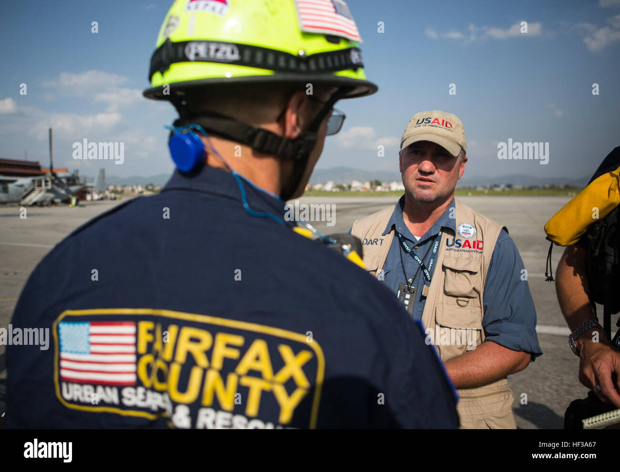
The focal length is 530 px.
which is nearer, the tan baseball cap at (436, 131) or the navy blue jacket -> the navy blue jacket
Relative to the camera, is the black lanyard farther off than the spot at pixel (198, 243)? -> yes
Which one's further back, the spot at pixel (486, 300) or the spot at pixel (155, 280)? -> the spot at pixel (486, 300)
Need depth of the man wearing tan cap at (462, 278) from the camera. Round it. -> roughly 1.5 m
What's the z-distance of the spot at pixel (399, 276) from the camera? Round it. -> roughly 1.6 m
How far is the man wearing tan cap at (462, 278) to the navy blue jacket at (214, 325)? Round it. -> roughly 0.9 m
